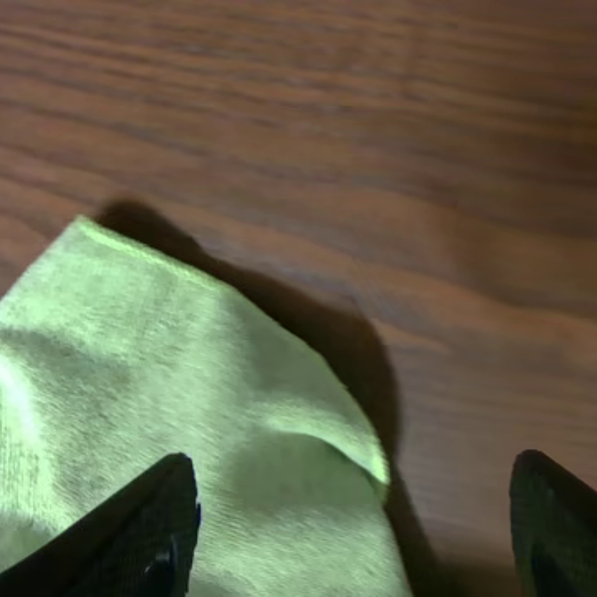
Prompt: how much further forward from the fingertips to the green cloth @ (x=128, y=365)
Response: About 94 mm

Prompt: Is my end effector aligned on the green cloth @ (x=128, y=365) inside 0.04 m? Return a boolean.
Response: False

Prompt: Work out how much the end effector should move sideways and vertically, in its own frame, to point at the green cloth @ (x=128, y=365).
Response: Left: 80 mm / down: 33 mm

